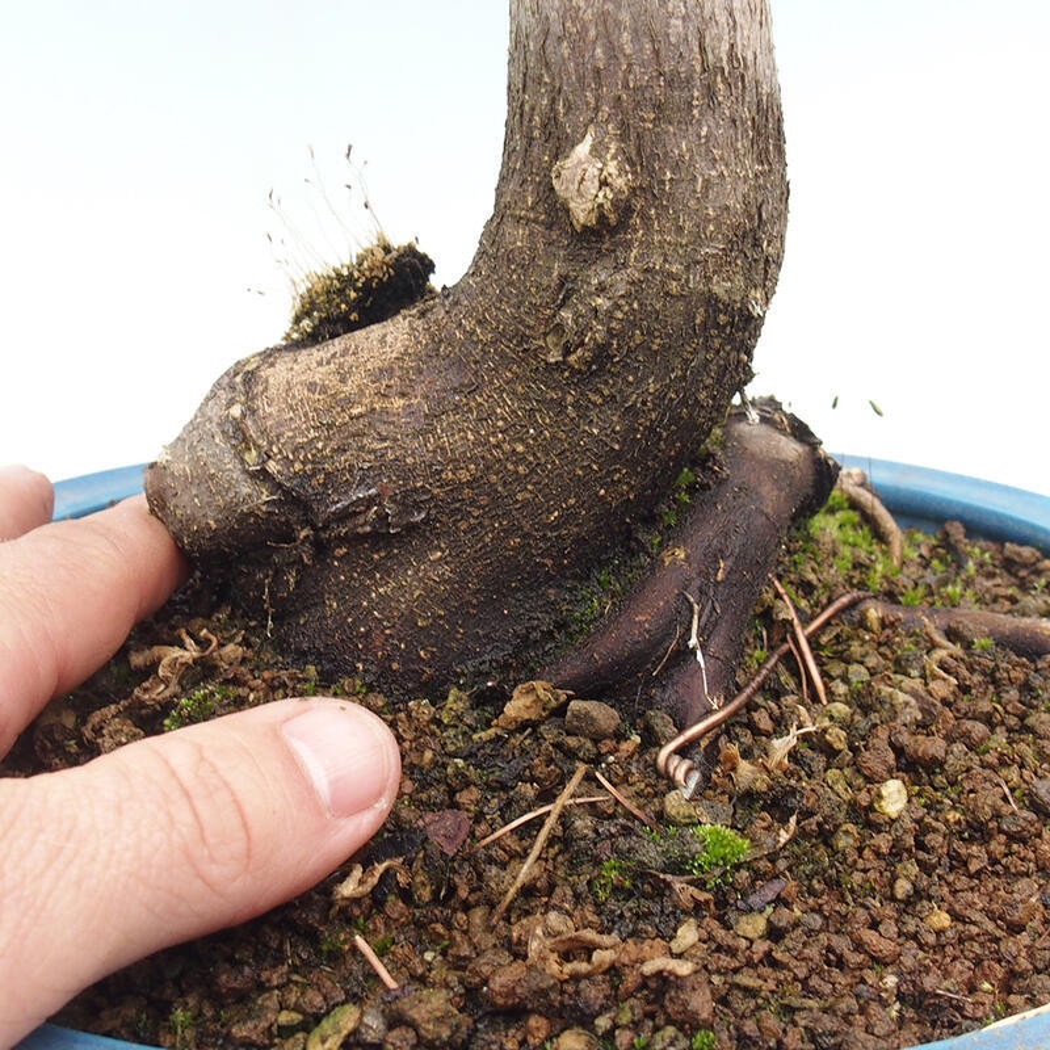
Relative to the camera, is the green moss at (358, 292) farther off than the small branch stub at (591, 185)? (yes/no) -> yes
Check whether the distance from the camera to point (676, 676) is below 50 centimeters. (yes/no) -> yes
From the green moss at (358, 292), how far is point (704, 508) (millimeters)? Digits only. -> 64
